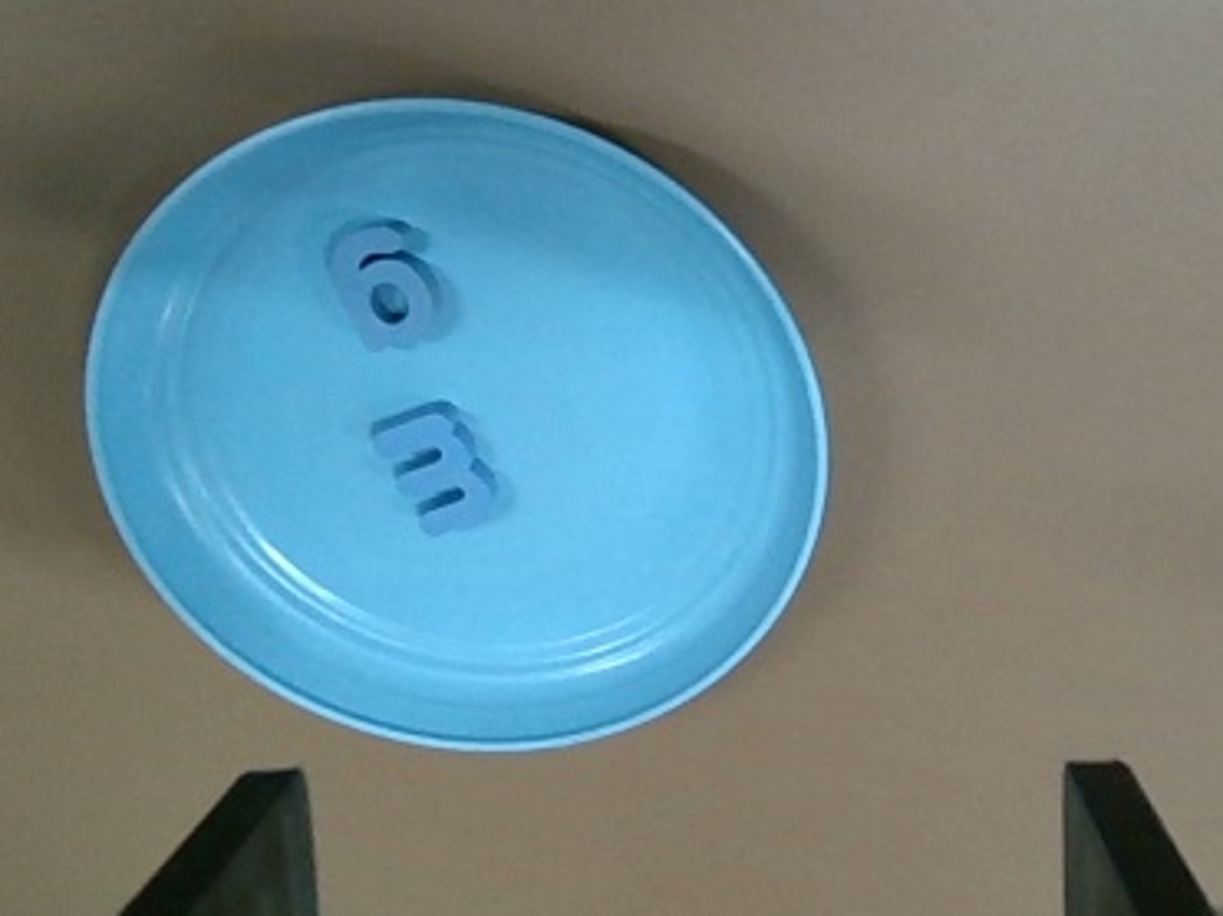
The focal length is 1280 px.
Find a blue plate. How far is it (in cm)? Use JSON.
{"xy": [456, 420], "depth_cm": 35.2}
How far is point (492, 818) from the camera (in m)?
0.42
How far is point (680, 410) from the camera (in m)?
0.35
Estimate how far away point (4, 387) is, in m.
0.36
